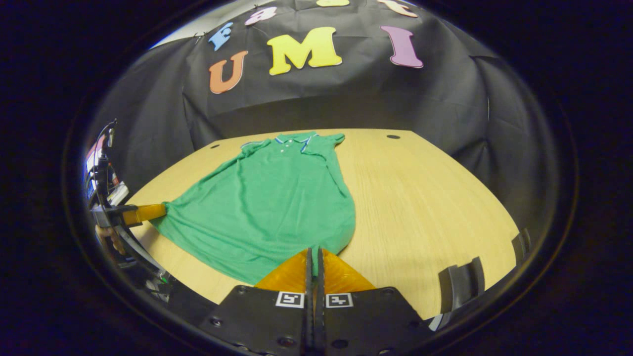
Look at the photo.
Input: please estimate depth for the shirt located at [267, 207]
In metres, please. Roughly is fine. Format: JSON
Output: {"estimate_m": 0.25}
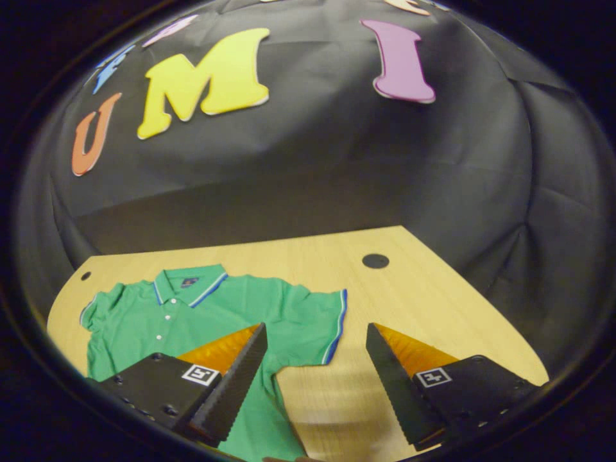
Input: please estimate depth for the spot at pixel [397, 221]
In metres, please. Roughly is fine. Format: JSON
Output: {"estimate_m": 0.50}
